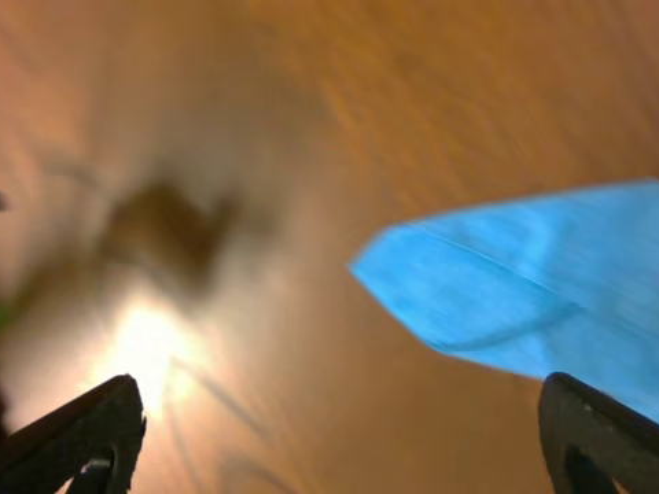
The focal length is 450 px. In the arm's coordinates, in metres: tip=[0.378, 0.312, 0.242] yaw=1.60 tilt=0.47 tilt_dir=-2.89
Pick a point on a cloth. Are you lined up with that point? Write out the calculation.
Cloth: pixel (595, 283)
Spot straight below the gripper: (371, 298)
Error right in the picture ≈ 0.164 m
Error up in the picture ≈ 0.014 m
Picture right, in the arm's axes = (cos(yaw), sin(yaw)) = (cos(1.60), sin(1.60)) = (-0.029, 1.000)
Picture up, in the arm's axes = (-sin(yaw), cos(yaw)) = (-1.000, -0.029)
Move = error right × picture right + error up × picture up = 0.164 × (-0.029, 1.000) + 0.014 × (-1.000, -0.029) = (-0.019, 0.164) m
New position = tip + move = (0.378, 0.312) + (-0.019, 0.164) = (0.359, 0.476) m
Length of the move = √((-0.019)² + 0.164²) = 0.165 m
Lined up (within 0.02 m)? 0.165 ≥ 0.02, so no
